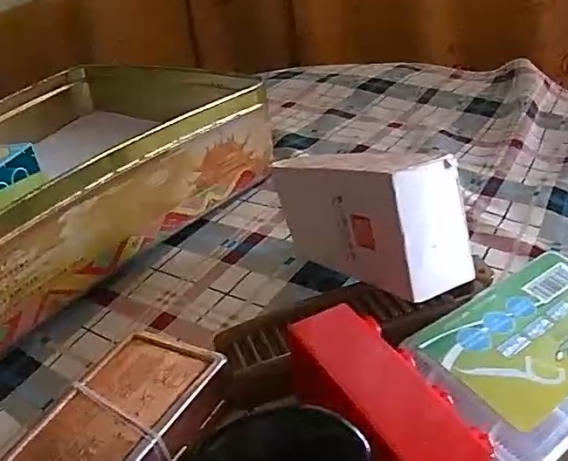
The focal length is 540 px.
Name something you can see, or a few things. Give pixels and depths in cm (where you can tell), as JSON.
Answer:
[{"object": "tray", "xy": [13, 299], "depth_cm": 18.9}, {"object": "red block", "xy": [384, 418], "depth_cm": 11.2}, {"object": "white box", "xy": [375, 220], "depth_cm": 16.0}, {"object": "green-labelled clear case", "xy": [538, 342]}, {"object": "copper box", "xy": [110, 430], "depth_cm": 13.7}, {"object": "brown comb", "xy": [258, 342], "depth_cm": 16.3}]

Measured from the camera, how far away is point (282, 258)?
8.99 inches

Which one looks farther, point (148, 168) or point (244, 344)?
point (148, 168)

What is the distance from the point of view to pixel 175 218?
0.817ft

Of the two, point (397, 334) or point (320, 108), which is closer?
point (397, 334)

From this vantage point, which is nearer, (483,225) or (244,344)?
(244,344)

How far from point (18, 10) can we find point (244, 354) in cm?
102.2

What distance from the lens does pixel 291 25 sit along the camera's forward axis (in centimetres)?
71.7

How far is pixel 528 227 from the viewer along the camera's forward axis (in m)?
0.231

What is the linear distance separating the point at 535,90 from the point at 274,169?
0.800ft

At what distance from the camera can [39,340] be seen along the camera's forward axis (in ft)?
0.665

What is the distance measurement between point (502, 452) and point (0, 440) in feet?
0.528

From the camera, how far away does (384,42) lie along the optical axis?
68.6 cm

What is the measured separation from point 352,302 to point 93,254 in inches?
4.40

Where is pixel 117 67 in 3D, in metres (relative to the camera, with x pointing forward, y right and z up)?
(0.363, -0.115, 0.123)

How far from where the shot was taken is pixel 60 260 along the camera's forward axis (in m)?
0.203

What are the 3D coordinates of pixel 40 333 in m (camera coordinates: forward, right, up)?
(0.206, -0.102, -0.039)

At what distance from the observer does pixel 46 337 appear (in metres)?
0.203
